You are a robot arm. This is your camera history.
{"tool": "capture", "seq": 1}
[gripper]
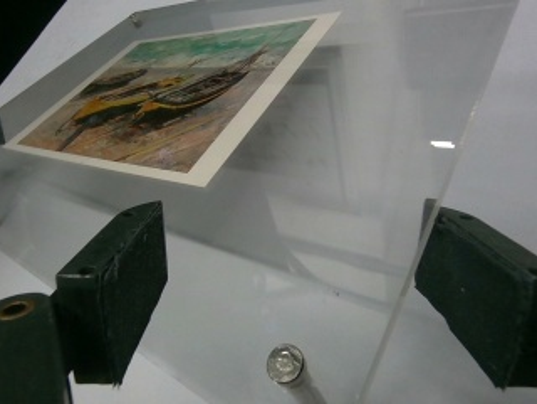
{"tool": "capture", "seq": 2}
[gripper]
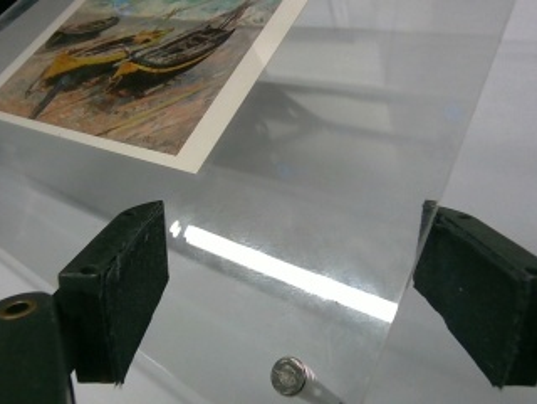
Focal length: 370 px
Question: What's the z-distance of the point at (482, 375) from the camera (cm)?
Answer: Its depth is about 12.4 cm.

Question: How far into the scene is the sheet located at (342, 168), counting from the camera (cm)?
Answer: Depth: 19.0 cm.

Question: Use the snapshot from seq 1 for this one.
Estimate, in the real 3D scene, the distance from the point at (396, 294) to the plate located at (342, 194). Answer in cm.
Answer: Roughly 4.9 cm.

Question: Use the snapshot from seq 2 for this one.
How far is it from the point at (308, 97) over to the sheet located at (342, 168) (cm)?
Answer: The distance is about 6.4 cm.

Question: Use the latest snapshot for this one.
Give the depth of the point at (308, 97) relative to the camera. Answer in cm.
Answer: Approximately 23.0 cm.

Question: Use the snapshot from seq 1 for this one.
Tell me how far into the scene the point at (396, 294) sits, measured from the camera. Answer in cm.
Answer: Looks like 13.4 cm.

